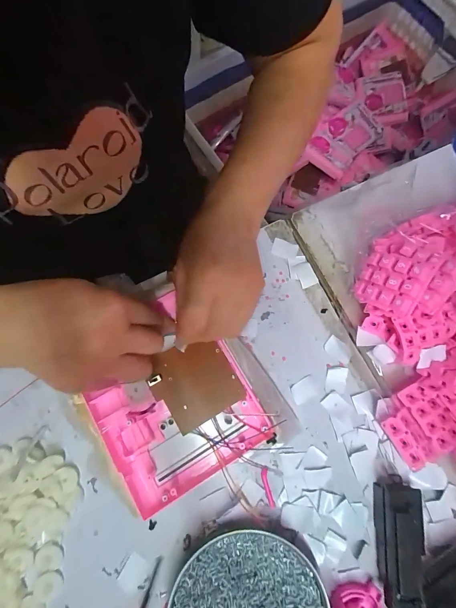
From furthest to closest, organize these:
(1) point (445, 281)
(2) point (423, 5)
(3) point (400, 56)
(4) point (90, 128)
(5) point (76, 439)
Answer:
(3) point (400, 56) > (2) point (423, 5) > (5) point (76, 439) > (1) point (445, 281) > (4) point (90, 128)

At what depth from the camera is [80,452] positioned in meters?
0.29

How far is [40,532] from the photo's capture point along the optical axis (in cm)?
27.1

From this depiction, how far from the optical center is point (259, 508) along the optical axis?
285mm

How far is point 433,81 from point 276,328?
3.599ft

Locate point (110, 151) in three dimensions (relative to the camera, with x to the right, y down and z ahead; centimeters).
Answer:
(-8.7, -11.3, 21.8)

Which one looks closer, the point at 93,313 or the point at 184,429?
the point at 93,313

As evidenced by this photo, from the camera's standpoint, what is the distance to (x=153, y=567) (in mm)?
273

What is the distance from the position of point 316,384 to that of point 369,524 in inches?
5.40

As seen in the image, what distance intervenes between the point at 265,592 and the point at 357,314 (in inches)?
10.69

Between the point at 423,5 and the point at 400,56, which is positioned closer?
the point at 423,5

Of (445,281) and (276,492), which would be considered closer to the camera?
(445,281)

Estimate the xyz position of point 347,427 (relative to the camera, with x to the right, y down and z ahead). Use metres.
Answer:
(0.123, 0.127, 0.304)

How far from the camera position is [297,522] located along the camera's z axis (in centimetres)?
28.1

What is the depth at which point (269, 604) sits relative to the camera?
10.17 inches

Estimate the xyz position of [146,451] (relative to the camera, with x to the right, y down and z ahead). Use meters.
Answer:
(-0.074, 0.133, 0.266)

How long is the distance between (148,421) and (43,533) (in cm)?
14.2

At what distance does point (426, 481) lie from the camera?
289 mm

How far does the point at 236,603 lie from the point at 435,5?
1.36 metres

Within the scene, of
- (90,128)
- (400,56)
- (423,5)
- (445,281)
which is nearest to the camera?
(90,128)

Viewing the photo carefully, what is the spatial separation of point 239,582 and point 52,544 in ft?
0.57

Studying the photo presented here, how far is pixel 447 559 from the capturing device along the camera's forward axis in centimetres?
26.9

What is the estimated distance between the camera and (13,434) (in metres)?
0.30
